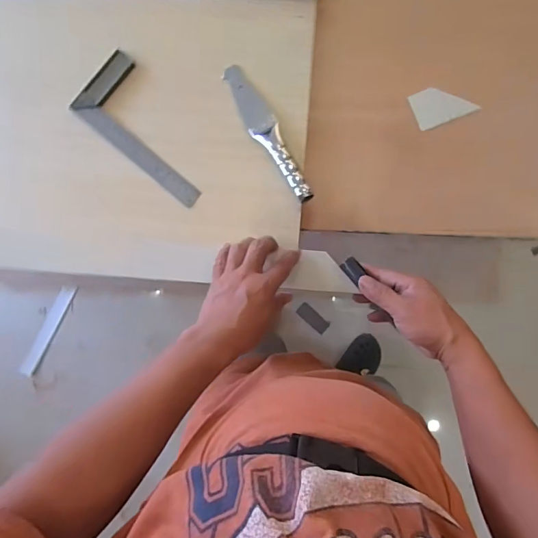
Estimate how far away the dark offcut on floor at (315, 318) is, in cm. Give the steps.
Endpoints: (299, 306), (326, 330)
Physical size ≈ 11.5 cm
Apparent size = √((326 - 299)² + (330 - 306)²) = 36 px
Focal length ≈ 410 px
Distance = focal length · physical size / apparent size = 410 · 11.5 / 36 = 131.0 cm
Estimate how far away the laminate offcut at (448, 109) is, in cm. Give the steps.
Endpoints: (419, 129), (478, 105)
Physical size ≈ 8.3 cm
Apparent size = √((478 - 419)² + (129 - 105)²) = 64 px
Distance = focal length · physical size / apparent size = 410 · 8.3 / 64 = 53.2 cm
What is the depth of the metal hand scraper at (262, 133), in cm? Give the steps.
Endpoints: (235, 65), (302, 202)
Physical size ≈ 19.1 cm
Apparent size = √((302 - 235)² + (202 - 65)²) = 153 px
Distance = focal length · physical size / apparent size = 410 · 19.1 / 153 = 51.2 cm
